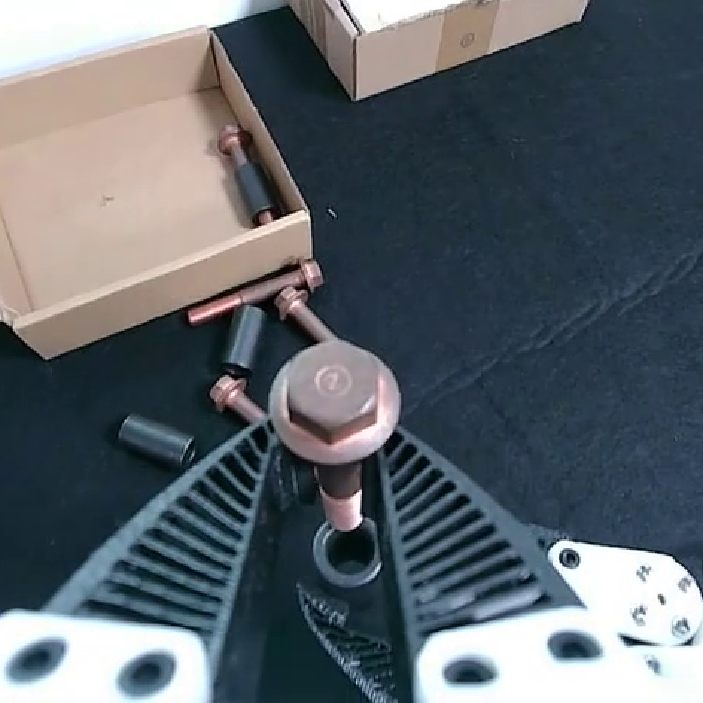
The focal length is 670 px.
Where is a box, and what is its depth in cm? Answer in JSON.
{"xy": [164, 294], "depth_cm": 34.4}
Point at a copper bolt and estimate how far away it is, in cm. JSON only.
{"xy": [332, 399], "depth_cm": 10.7}
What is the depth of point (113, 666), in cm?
7.1
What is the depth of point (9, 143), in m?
0.399
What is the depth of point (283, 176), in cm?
36.2
